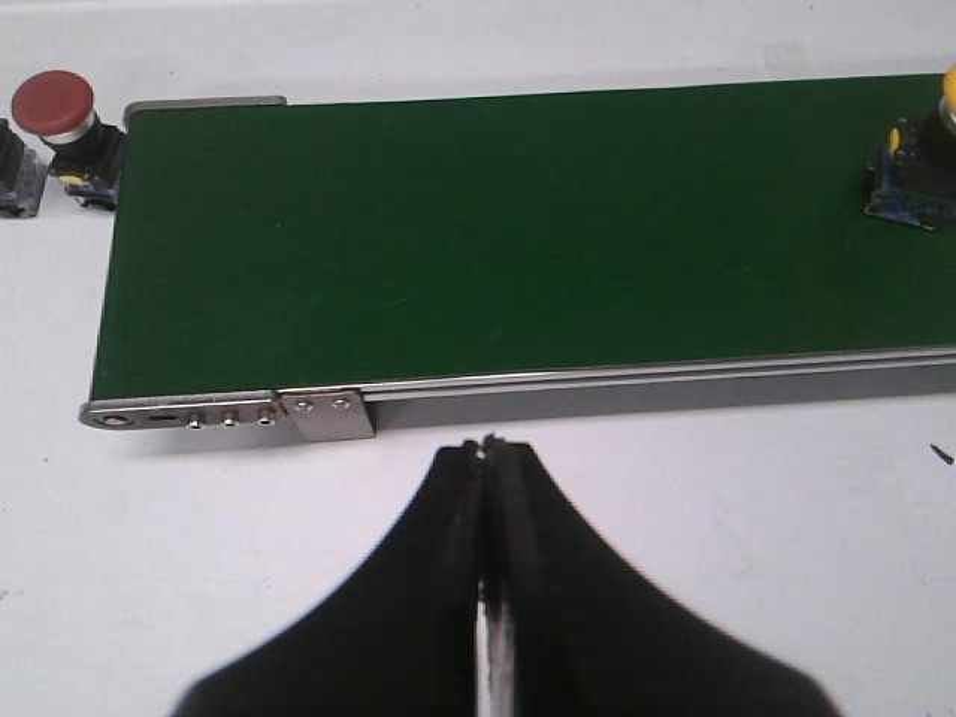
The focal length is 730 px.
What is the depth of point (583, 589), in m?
0.07
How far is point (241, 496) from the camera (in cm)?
35.5
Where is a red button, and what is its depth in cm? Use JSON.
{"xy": [51, 103], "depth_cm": 35.5}
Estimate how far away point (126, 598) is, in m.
0.34
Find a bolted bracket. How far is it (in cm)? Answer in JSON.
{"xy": [323, 414], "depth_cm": 32.7}
